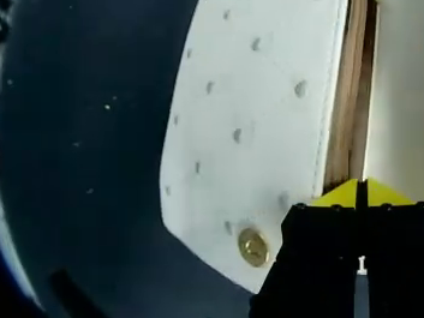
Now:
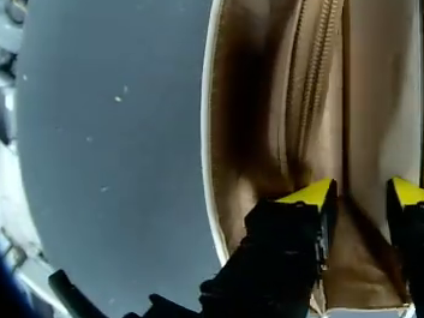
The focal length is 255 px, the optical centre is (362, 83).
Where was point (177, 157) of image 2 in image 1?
[159, 157]
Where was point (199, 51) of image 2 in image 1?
[178, 68]
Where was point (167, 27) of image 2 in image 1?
[152, 47]
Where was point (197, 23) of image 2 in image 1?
[176, 46]
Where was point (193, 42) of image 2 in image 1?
[173, 61]
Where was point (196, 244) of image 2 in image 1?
[175, 239]
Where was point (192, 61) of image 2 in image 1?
[173, 77]
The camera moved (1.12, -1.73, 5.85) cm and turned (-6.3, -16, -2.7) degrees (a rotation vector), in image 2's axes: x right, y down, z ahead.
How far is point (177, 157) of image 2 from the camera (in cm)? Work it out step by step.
Same point in image 1: (159, 157)
Lens distortion: too large to triangulate
Depth by eye ≈ 13.8 cm
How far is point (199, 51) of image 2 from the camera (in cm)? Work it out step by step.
Same point in image 1: (178, 68)
Lens distortion: too large to triangulate
Depth by eye ≈ 14.6 cm
